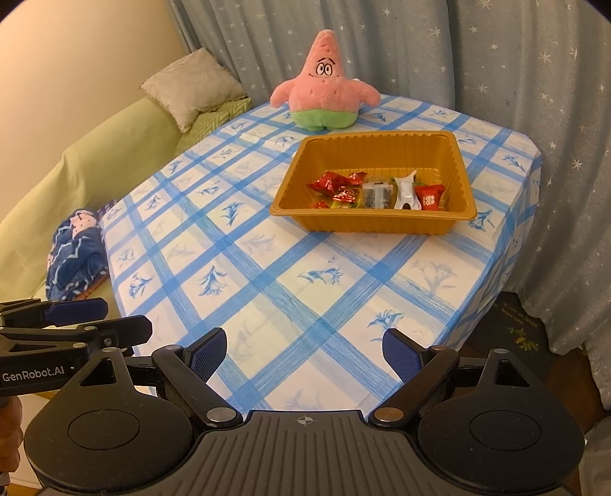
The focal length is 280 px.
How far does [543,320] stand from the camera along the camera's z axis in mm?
840

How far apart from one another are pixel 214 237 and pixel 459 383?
458 millimetres

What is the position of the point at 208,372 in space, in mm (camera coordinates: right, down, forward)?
(-39, 44, 105)

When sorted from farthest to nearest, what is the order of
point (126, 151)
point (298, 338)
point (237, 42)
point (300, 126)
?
point (126, 151) > point (237, 42) > point (300, 126) > point (298, 338)

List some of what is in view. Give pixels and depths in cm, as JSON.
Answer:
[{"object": "pink plush star", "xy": [324, 87], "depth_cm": 52.8}, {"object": "checked tablecloth", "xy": [267, 290], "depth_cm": 38.3}, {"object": "tan plastic tray", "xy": [464, 179], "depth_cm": 33.5}]

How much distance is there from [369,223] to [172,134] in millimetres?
1411

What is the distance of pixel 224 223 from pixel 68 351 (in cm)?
41.8

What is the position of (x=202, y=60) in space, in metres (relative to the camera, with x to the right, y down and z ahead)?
(-0.568, -1.130, 1.219)

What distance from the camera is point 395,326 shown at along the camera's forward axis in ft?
1.013

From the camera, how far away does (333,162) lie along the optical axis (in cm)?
50.7

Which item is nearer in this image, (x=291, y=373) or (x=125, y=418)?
(x=125, y=418)

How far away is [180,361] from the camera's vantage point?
0.081m

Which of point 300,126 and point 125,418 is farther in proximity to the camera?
point 300,126

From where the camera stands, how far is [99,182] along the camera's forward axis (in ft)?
3.833

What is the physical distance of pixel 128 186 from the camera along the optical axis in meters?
1.290

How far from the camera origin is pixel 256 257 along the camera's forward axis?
0.426 metres

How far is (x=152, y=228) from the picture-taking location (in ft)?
1.806

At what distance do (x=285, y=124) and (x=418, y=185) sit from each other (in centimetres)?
45.8
